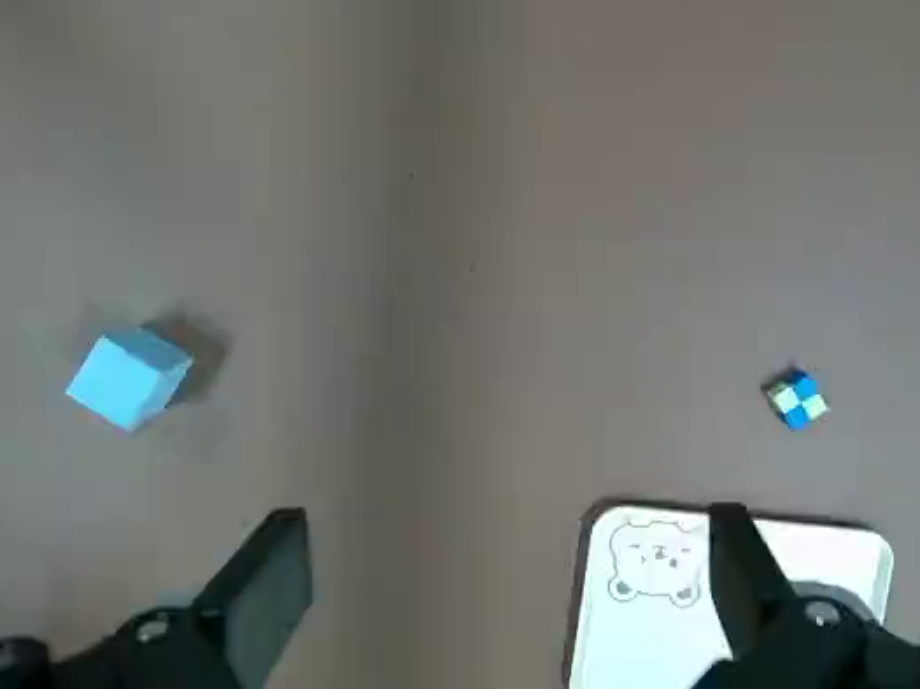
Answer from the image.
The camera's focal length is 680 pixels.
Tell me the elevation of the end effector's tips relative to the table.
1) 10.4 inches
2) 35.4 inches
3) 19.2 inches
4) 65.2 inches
3) 19.2 inches
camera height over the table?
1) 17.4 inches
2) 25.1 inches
2) 25.1 inches
